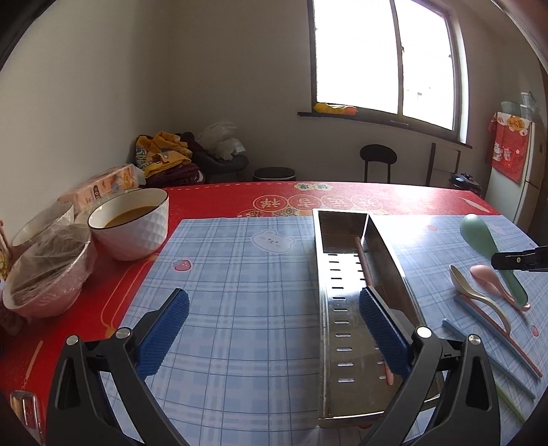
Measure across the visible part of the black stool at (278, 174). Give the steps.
Real size ≈ 22.7 cm
Endpoints: (253, 174), (295, 174)
Size in pixels = 295 - 253 = 42 px
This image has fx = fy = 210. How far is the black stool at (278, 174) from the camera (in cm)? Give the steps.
Depth = focal length * real size / size in pixels = 210 * 22.7 / 42 = 113.5 cm
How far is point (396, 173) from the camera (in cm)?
125.9
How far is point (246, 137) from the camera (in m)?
1.146
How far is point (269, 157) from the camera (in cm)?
120.7
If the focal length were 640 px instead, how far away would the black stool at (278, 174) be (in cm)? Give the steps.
Depth = focal length * real size / size in pixels = 640 * 22.7 / 42 = 345.9 cm
